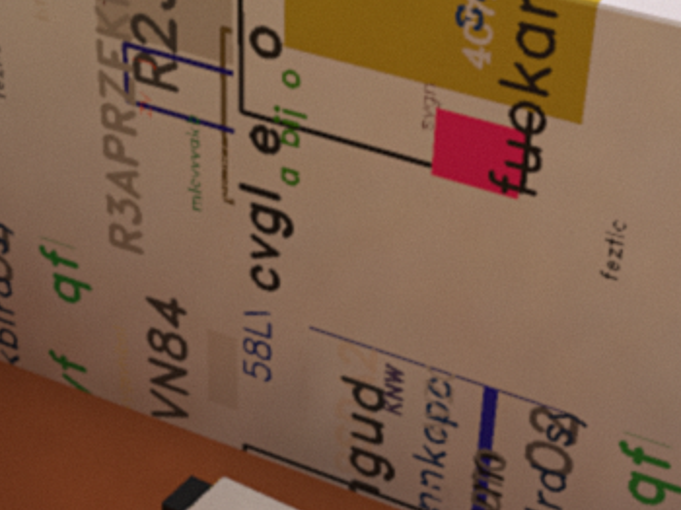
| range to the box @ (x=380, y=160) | 34.4 centimeters |
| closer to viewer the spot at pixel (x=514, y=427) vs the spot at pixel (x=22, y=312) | the spot at pixel (x=514, y=427) |
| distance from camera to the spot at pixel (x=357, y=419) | 38.7 centimeters |
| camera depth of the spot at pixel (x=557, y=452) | 36.1 centimeters |
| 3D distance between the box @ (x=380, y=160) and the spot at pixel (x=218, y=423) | 10.4 centimeters |
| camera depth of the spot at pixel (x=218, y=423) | 41.3 centimeters |
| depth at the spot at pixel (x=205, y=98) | 36.0 centimeters |
